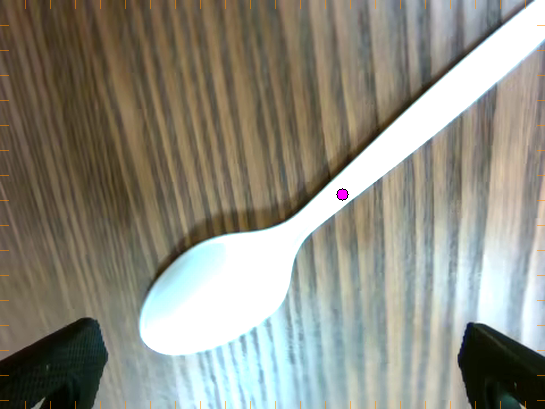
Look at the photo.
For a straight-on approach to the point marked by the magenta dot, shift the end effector 1 inch to the right and 1 inch up.
